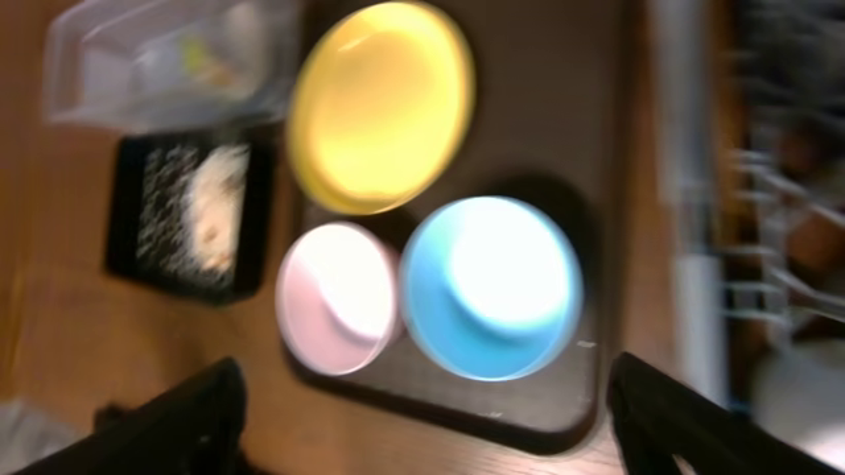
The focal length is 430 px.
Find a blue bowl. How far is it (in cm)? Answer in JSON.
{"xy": [482, 350], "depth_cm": 30.6}
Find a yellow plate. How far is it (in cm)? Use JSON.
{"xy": [386, 85], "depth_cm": 38.3}
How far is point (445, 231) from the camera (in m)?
0.315
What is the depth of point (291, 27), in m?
0.448
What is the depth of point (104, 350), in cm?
61.7
